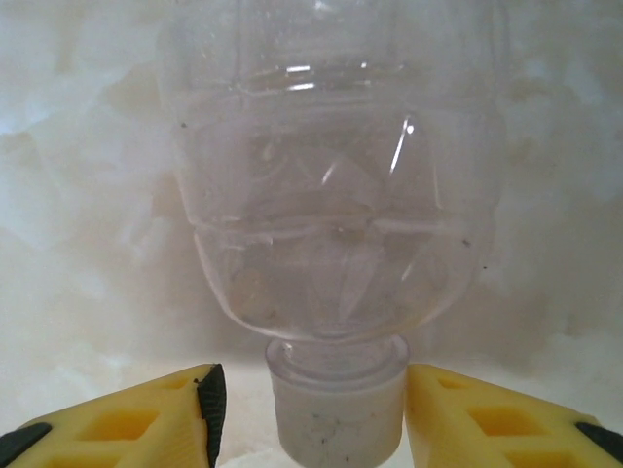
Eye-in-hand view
Operator: Estimate how far the spot at [41, 154] lies from the unlabelled bottle @ [331, 175] in the physical scene. Use m. Roughly is fine.
Robot: 0.09 m
Operator: distance camera the spot at [397, 86]
Use m. Roughly is fine.
Robot: 0.11 m
Operator: Depth reading at the spot at [41, 154] (m)? Roughly is fine.
Robot: 0.11 m
Operator: Which of the spot at [467, 431] and the spot at [580, 183] is at the greater distance from the camera?
Robot: the spot at [580, 183]
Operator: What's the distance from my viewpoint to the unlabelled bottle @ [331, 175] (m)? Roughly is fine.
Robot: 0.11 m
Operator: What's the z-distance of the spot at [158, 239] from the camera (m)? Roughly is fine.
Robot: 0.11 m
Operator: From the camera, how far is the spot at [360, 189] (m)? Roughly is fine.
Robot: 0.11 m
